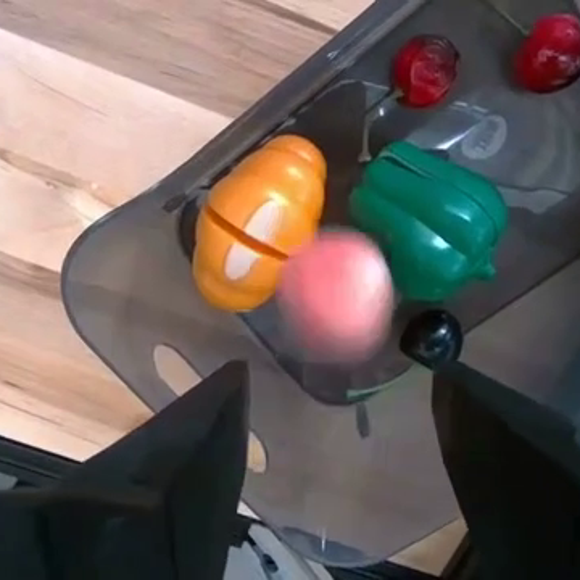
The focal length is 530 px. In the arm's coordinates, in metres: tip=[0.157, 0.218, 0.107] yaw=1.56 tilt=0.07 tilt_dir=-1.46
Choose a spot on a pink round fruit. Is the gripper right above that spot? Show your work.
Pink round fruit: at (337, 281)
Spot straight below the gripper: (345, 271)
Offset right in the image ≈ -0.003 m
Offset up in the image ≈ -0.003 m
Image right, in the arm's axes = (cos(yaw), sin(yaw)) = (cos(1.56), sin(1.56)) = (0.011, 1.000)
Image up, in the arm's axes = (-sin(yaw), cos(yaw)) = (-1.000, 0.011)
Move = offset right * image right + offset up * image up = -0.003 * (0.011, 1.000) + (-0.003) * (-1.000, 0.011) = (0.003, -0.003) m
Goal = tip + move = (0.157, 0.218) + (0.003, -0.003) = (0.160, 0.215) m
Length of the move = sqrt(0.003^2 + (-0.003)^2) = 0.004 m
Lined up (within 0.02 m)? 0.004 < 0.02, so yes
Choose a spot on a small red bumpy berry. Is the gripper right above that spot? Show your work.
Small red bumpy berry: at (551, 58)
Spot straight below the gripper: (345, 271)
Offset right in the image ≈ 0.067 m
Offset up in the image ≈ 0.067 m
Image right, in the arm's axes = (cos(yaw), sin(yaw)) = (cos(1.56), sin(1.56)) = (0.011, 1.000)
Image up, in the arm's axes = (-sin(yaw), cos(yaw)) = (-1.000, 0.011)
Move = offset right * image right + offset up * image up = 0.067 * (0.011, 1.000) + 0.067 * (-1.000, 0.011) = (-0.066, 0.068) m
Goal = tip + move = (0.157, 0.218) + (-0.066, 0.068) = (0.091, 0.286) m
Length of the move = sqrt((-0.066)^2 + 0.068^2) = 0.095 m
Lined up (within 0.02 m)? 0.095 >= 0.02, so no
